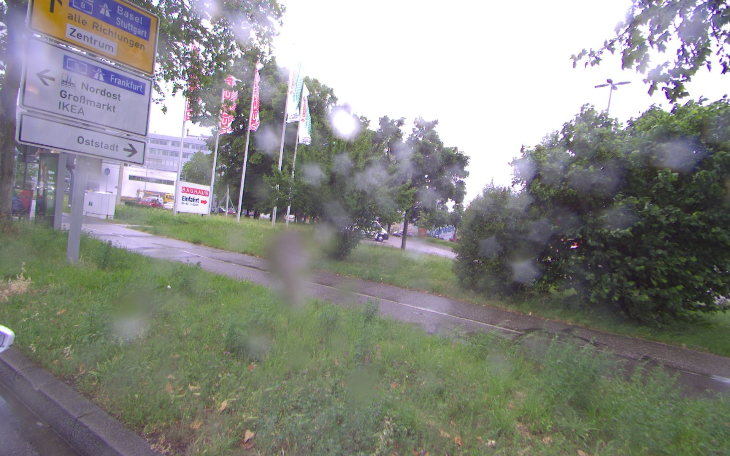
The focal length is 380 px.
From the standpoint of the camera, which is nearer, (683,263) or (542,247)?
(683,263)

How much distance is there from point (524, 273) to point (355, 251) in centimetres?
839

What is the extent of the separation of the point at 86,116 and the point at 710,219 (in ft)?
37.4

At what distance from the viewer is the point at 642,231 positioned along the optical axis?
786 cm

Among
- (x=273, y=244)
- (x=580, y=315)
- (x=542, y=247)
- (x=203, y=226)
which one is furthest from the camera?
(x=203, y=226)

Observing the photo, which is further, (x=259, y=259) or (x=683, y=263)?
(x=259, y=259)

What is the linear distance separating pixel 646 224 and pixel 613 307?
6.97ft

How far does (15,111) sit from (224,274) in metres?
4.29

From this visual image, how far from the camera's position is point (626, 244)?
774 centimetres

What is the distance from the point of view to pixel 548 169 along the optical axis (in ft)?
28.3

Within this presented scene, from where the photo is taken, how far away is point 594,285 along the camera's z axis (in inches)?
316

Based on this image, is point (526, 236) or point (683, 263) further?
point (526, 236)

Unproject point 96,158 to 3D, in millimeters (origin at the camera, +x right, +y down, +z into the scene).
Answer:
(-4989, -1417, 6926)

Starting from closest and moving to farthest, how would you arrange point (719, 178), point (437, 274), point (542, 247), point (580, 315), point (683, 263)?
point (719, 178) < point (683, 263) < point (580, 315) < point (542, 247) < point (437, 274)

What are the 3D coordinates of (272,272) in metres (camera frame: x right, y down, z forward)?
(-2.52, 0.89, 10.04)

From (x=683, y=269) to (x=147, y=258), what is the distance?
11.1 metres

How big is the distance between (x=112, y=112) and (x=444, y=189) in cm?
1414

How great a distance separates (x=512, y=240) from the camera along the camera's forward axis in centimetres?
944

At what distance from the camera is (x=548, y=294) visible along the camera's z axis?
973cm

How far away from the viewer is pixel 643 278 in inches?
304

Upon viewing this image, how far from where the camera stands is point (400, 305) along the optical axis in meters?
7.67

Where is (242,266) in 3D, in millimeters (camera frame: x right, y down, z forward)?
(-3506, 767, 10573)

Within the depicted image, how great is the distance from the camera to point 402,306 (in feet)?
25.0
